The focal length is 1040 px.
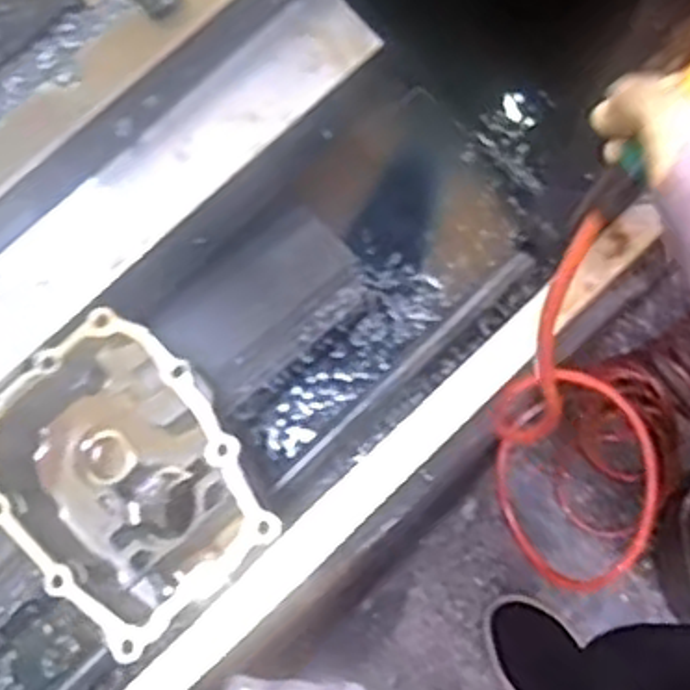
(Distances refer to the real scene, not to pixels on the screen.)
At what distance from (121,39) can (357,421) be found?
505mm

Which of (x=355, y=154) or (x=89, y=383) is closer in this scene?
(x=89, y=383)

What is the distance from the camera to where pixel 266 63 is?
2.825 ft

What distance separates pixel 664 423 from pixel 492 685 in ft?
1.399

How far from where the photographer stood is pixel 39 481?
0.902 metres

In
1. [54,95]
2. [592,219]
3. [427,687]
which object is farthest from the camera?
[427,687]

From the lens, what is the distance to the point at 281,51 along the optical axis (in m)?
0.862

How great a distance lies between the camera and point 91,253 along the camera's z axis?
0.841 meters

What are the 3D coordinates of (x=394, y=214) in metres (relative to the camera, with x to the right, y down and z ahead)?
(0.058, -0.154, 1.216)

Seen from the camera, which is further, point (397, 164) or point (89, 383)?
point (397, 164)

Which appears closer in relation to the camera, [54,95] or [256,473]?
[54,95]

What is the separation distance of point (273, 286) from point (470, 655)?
636 mm

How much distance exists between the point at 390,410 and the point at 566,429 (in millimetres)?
407

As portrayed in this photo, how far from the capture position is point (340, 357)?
46.79 inches

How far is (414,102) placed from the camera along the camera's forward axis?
4.028 feet

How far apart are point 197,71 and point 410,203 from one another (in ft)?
1.427

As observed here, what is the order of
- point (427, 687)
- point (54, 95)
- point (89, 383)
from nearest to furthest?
point (54, 95)
point (89, 383)
point (427, 687)

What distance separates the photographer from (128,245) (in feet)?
2.768

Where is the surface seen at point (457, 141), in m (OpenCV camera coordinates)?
(0.135, -0.244, 1.239)

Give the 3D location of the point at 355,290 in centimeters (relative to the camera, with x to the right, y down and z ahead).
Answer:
(1.1, -5.8, 110.1)

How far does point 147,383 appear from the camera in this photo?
859 mm

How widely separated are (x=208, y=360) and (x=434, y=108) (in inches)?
16.43

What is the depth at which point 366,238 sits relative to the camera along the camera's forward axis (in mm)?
1220
